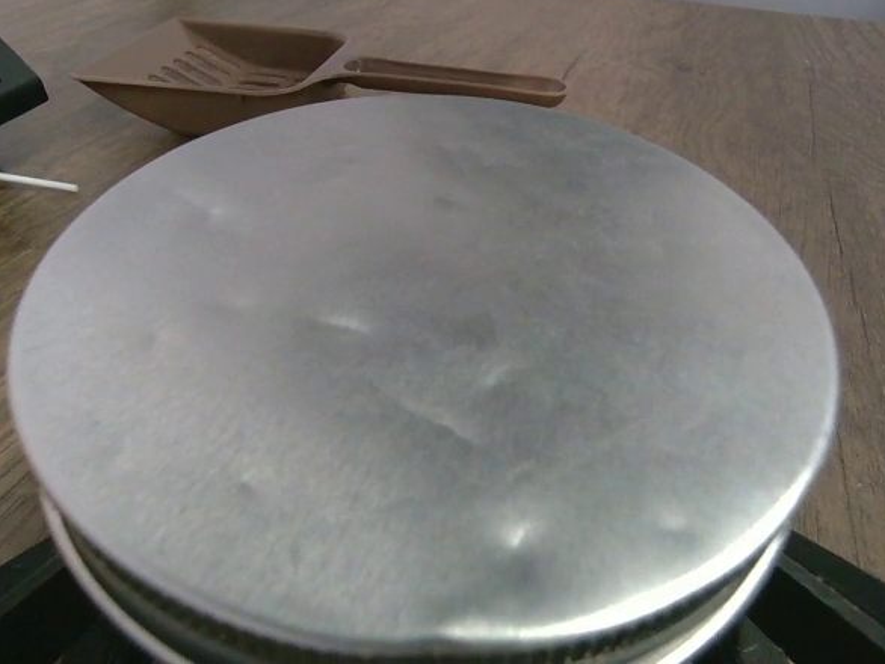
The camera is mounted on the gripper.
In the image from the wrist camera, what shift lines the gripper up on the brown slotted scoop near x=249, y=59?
85 mm to the left and 60 mm up.
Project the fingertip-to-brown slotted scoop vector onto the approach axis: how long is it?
About 252 mm.
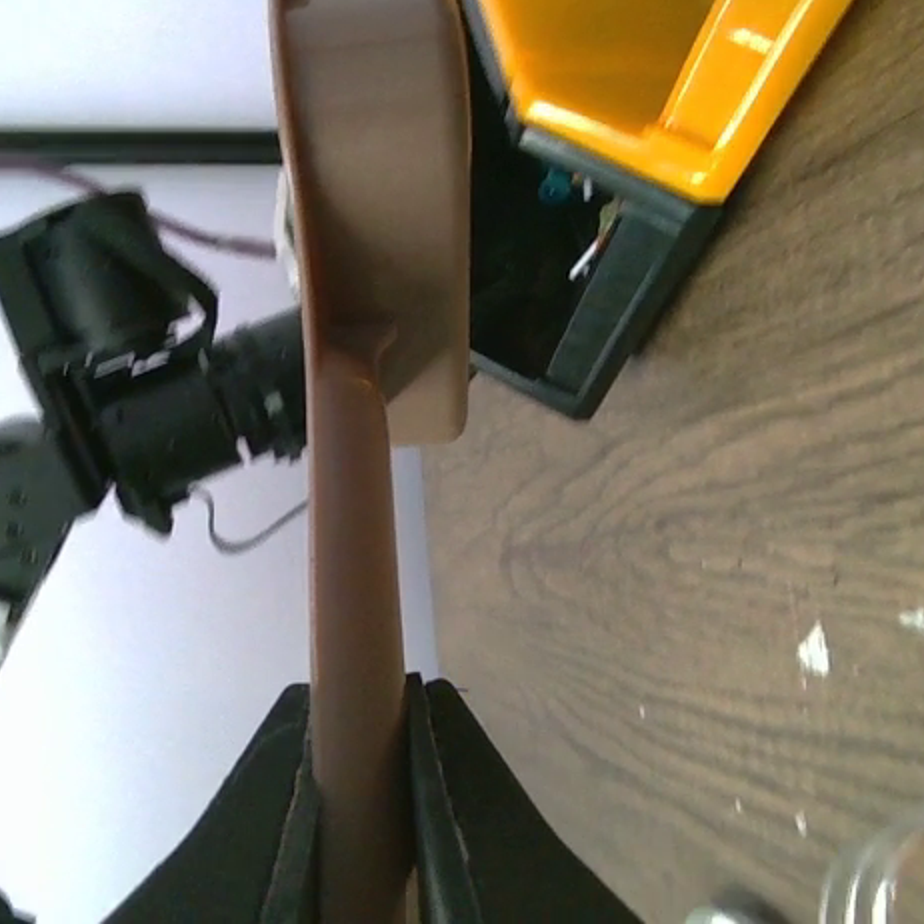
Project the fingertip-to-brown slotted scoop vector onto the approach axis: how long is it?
About 34 mm.
